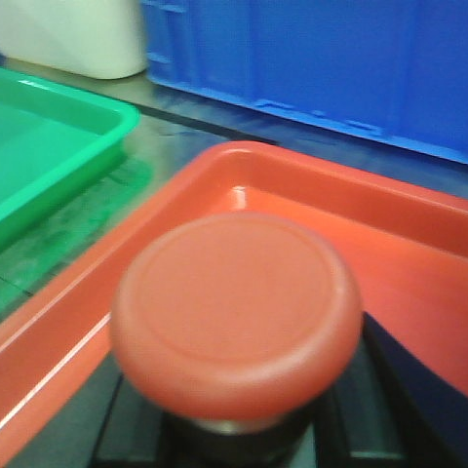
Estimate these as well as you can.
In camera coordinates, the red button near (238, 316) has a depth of 8 centimeters.
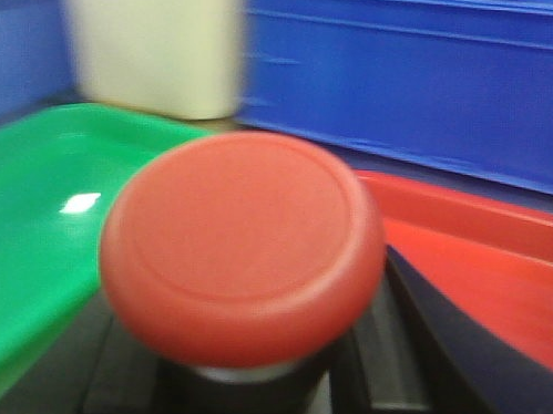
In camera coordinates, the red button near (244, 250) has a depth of 7 centimeters.
